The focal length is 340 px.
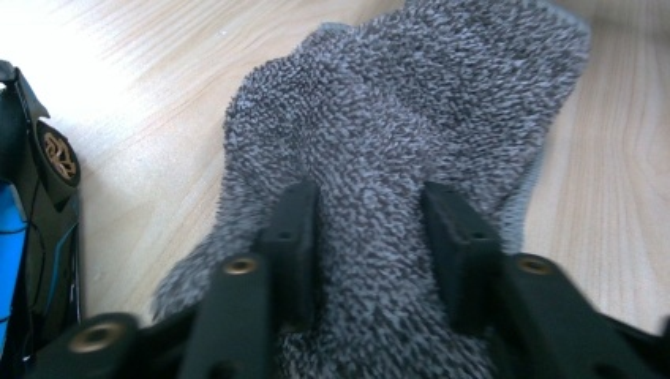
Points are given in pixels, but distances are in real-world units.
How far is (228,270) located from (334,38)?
0.11 meters

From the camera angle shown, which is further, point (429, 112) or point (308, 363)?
point (429, 112)

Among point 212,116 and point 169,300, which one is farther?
point 212,116

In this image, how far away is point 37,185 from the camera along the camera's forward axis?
10.2 centimetres

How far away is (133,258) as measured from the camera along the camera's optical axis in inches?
4.37

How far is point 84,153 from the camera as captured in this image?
0.13 meters

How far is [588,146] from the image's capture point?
146mm

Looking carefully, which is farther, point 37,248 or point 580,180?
point 580,180

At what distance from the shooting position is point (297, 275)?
0.237 feet

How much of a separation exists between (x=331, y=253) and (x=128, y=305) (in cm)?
6.3

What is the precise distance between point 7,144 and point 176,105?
2.38 inches

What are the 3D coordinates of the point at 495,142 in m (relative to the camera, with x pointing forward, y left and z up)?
(0.113, -0.053, 0.016)

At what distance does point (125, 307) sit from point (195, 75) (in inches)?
4.19

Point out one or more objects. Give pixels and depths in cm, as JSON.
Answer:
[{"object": "grey cloth", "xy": [411, 119], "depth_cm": 11.9}]

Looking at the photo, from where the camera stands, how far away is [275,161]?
0.364ft

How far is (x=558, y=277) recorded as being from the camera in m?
0.06

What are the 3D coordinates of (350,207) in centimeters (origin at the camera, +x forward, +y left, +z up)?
(9.6, -0.4, -0.5)

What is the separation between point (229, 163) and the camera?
0.11 metres
